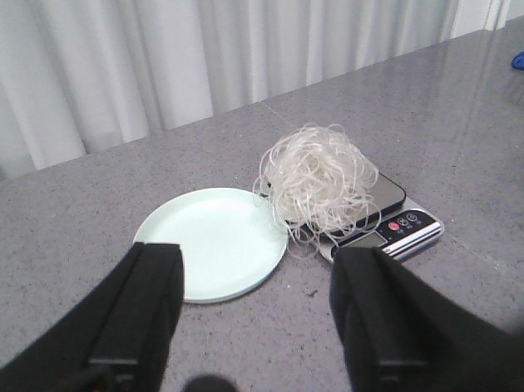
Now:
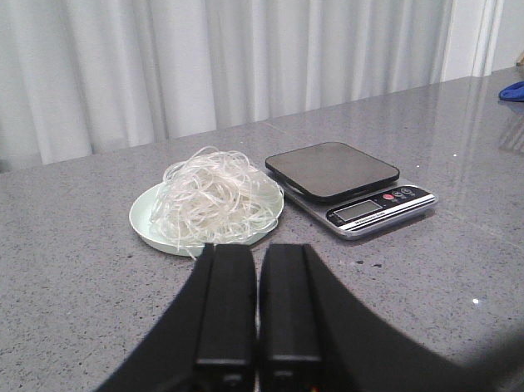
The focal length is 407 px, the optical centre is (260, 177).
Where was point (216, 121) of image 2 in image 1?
[213, 107]
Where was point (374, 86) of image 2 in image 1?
[380, 48]
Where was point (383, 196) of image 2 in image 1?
[389, 225]
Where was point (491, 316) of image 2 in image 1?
hidden
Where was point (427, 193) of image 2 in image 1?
[433, 220]
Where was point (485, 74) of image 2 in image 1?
[498, 26]
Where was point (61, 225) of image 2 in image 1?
[64, 258]
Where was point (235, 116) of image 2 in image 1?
[233, 100]
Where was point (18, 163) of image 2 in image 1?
[11, 167]
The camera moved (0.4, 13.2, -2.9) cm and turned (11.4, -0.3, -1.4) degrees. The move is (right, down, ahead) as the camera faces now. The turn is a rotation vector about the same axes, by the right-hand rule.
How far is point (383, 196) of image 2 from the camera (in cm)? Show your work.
Same point in image 1: (389, 225)
Lens distortion: small
Corrected for the turn = (389, 225) rotated by (-11.4, 0.3, 1.4) degrees = (395, 314)
Disparity in y = 314 − 196 = 118 px
Pixels from centre = 314 − 177 = 137 px
Depth = (focal length × move down − pixels from centre × move ahead) / disparity = (407 × 13.2 − 137 × (-2.9)) / 118 = (5372.4 − (-397.3)) / 118 = 5769.7 / 118 = 48.9 cm
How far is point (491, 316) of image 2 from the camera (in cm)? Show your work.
Same point in image 1: hidden, so can't triangulate
Depth ≈ 34.2 cm
